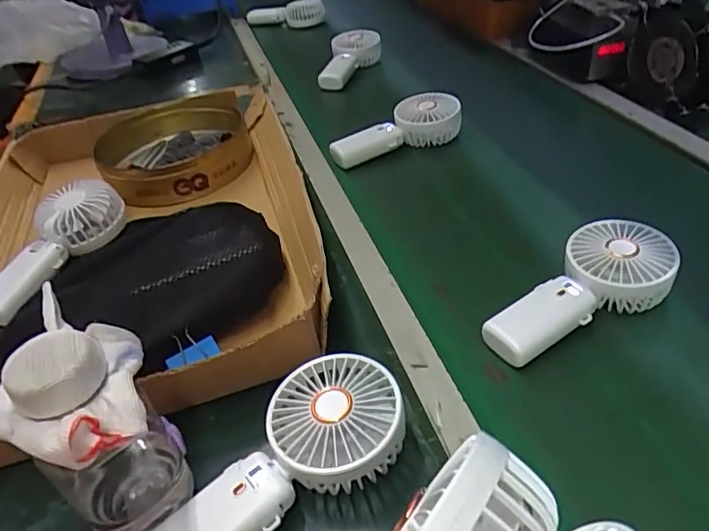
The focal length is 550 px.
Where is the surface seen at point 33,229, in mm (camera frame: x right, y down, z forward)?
(-320, -36, 558)

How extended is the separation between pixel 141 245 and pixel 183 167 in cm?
16.0

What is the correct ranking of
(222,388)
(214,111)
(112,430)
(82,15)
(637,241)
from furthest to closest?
(82,15) > (214,111) > (637,241) > (222,388) > (112,430)

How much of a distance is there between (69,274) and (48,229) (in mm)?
128

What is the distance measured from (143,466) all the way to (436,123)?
1.743 feet

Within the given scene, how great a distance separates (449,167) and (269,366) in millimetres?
448

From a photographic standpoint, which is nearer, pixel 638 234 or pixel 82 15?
pixel 638 234

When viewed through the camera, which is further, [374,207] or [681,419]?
[374,207]

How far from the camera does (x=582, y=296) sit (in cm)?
44.9

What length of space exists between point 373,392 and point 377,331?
3.83 inches

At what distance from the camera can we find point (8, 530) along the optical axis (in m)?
0.364

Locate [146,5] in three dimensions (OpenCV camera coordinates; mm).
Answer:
(-387, -486, 1038)

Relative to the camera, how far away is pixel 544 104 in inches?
30.84

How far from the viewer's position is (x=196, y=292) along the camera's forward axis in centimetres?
46.1

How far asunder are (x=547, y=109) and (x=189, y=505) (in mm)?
689

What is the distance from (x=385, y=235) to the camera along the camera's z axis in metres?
0.769

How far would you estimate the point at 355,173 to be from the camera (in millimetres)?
720

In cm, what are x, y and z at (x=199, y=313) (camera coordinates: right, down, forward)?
(-12.4, 3.8, 44.5)

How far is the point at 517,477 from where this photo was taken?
19.9 centimetres

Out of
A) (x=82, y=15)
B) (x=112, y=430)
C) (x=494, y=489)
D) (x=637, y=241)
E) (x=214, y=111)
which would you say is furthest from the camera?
(x=82, y=15)

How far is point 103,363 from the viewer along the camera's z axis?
0.947 ft

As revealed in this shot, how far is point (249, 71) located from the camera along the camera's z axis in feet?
3.049

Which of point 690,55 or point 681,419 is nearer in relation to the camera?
point 681,419
